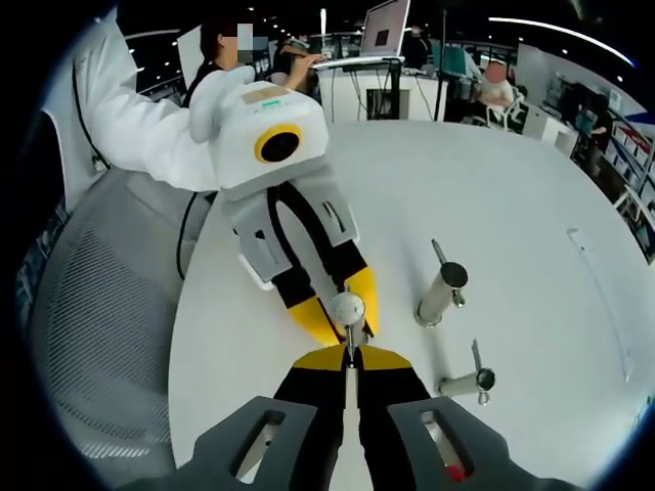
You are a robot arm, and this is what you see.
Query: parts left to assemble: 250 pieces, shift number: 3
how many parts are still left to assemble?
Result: 250 pieces
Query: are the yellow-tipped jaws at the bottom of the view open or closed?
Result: they're closed, or nearly so, with the yellow tips together around a thin metal piece.
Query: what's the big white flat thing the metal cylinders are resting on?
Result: a white table
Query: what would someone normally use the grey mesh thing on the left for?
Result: it's a chair, so it's normally used for sitting on.
Query: I need to know: is the spot at [350, 343] over 5 cm from the camera?
Result: Yes.
